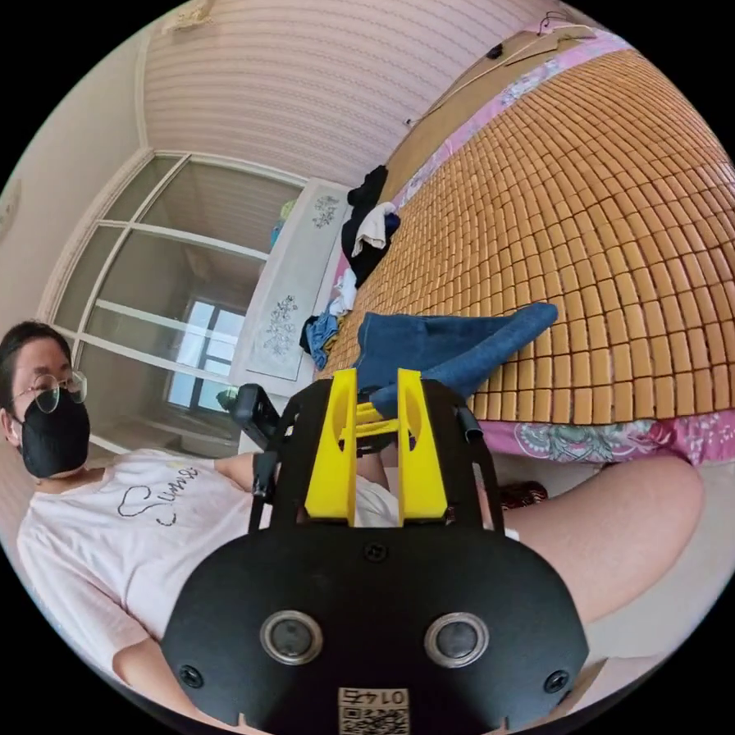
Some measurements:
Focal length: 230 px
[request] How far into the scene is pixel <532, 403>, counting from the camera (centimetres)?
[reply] That's 21.6 centimetres.
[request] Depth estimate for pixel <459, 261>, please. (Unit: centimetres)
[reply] Estimated at 40.8 centimetres.
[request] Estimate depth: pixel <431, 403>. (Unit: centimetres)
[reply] Its depth is about 9.2 centimetres.
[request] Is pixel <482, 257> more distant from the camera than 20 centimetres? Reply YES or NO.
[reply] YES
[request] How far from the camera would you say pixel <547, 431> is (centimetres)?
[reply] Pixel <547, 431> sits about 19.4 centimetres away.
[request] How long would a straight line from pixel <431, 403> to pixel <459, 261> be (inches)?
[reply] Somewhere around 16.6 inches.
